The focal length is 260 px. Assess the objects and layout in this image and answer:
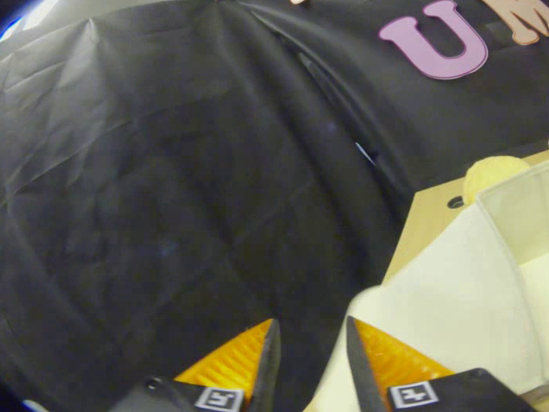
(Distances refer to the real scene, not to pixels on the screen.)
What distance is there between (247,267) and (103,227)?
33.0cm

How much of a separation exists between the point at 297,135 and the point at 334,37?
1.550ft

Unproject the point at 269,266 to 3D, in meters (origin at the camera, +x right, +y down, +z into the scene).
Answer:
(-0.015, 0.158, 0.581)

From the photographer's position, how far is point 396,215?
0.878 m

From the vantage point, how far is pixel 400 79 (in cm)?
69.0

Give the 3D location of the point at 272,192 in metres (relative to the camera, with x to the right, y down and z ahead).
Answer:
(-0.005, -0.040, 0.650)

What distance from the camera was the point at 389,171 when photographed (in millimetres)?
902

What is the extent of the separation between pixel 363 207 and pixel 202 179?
51.3 centimetres

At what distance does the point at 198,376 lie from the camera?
78 mm

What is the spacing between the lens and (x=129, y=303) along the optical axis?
413 millimetres

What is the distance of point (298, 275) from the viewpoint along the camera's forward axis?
607 mm

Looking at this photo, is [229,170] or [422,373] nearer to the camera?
[422,373]

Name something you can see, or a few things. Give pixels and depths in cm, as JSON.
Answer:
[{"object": "yellow soft toy", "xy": [492, 171], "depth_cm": 38.6}, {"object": "counter", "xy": [425, 224], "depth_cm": 59.9}, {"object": "black cloth wall", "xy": [133, 180], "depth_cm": 49.5}]

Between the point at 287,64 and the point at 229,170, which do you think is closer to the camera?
the point at 229,170

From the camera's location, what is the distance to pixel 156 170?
0.526 metres

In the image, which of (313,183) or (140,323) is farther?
(313,183)

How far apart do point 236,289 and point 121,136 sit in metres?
0.484

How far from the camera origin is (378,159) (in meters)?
0.904
